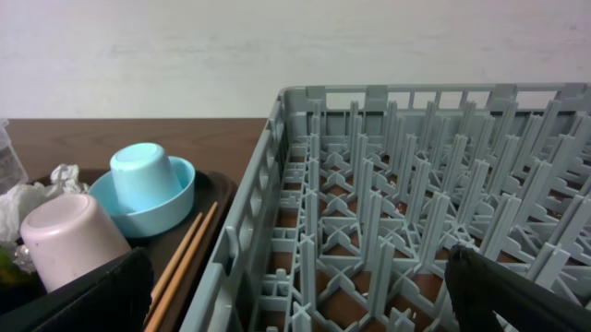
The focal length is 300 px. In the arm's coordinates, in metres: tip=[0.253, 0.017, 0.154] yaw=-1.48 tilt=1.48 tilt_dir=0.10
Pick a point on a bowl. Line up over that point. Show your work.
Bowl: pixel (171, 214)
Where the gripper would land: below the image
Error right in the image: about -0.150 m
Error up in the image: about 0.203 m
Image right, in the arm's axes = (cos(yaw), sin(yaw)) = (cos(-1.48), sin(-1.48)) = (0.091, -0.996)
Image up, in the arm's axes = (-sin(yaw), cos(yaw)) = (0.996, 0.091)
Move = error right * image right + error up * image up = -0.150 * (0.091, -0.996) + 0.203 * (0.996, 0.091) = (0.189, 0.168) m
Goal = tip + move = (0.253, 0.017) + (0.189, 0.168) = (0.442, 0.185) m
Length of the move = sqrt(0.189^2 + 0.168^2) = 0.253 m
Lined up before moving (within 0.02 m)? 0.253 >= 0.02, so no
